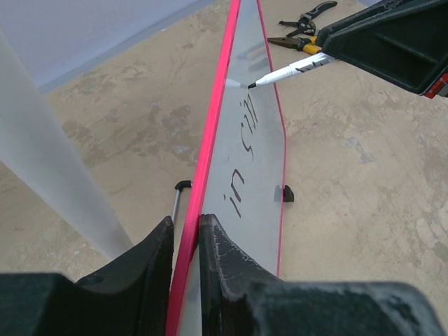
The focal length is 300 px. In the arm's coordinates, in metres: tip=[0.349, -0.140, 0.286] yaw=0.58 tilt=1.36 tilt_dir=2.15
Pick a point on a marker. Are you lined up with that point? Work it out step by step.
Marker: pixel (320, 59)
Where the gripper would land if lowered straight down: (190, 220)
Offset right in the picture ≈ 0.094 m
Offset up in the picture ≈ 0.133 m
Picture right, in the arm's axes = (cos(yaw), sin(yaw)) = (cos(0.58), sin(0.58)) = (0.836, 0.548)
Picture up, in the arm's axes = (-sin(yaw), cos(yaw)) = (-0.548, 0.836)
Move = offset right × picture right + offset up × picture up = 0.094 × (0.836, 0.548) + 0.133 × (-0.548, 0.836) = (0.006, 0.163) m
Target = tip + move = (0.349, -0.140) + (0.006, 0.163) = (0.355, 0.023) m
Length of the move = √(0.006² + 0.163²) = 0.163 m
Lined up (within 0.02 m)? 0.163 ≥ 0.02, so no
